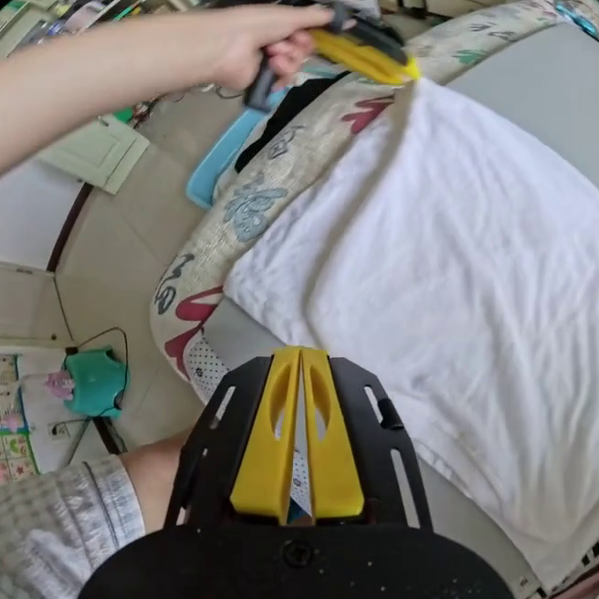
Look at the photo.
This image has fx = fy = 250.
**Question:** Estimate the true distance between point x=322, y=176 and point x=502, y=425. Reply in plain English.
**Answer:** The distance is about 280 millimeters.

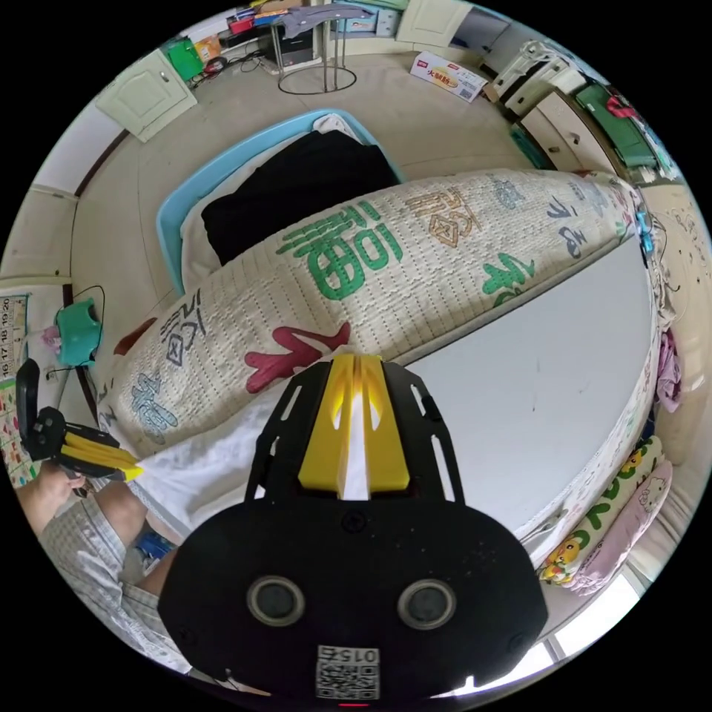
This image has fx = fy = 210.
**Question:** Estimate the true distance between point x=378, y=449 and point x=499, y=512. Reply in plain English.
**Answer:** The distance is about 329 millimeters.

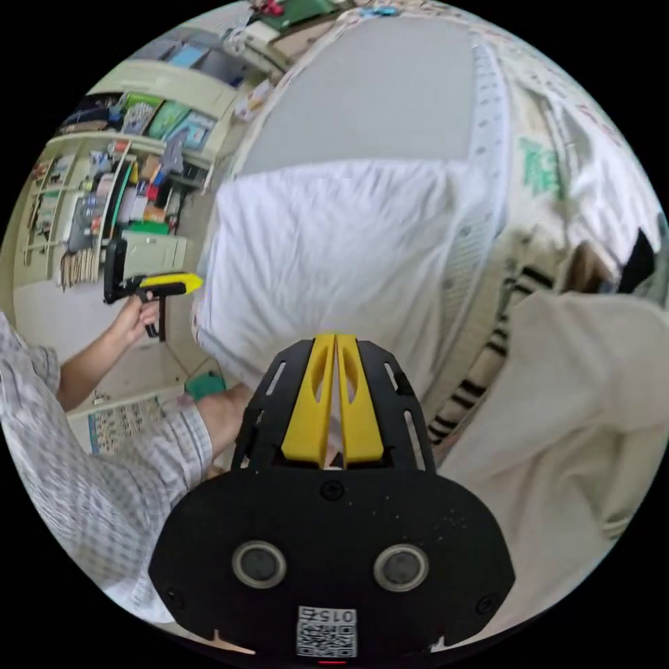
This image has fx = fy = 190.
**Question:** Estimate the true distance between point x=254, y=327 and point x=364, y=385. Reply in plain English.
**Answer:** The distance is about 269 millimeters.

